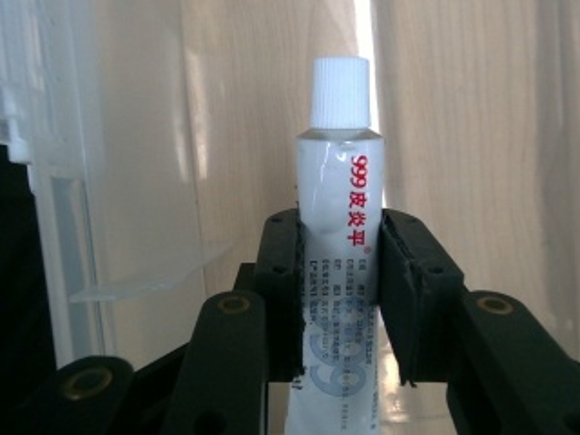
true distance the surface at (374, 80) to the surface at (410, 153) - 3.8 centimeters.
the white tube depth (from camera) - 9.2 centimeters.
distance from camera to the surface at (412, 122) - 18.2 centimeters.
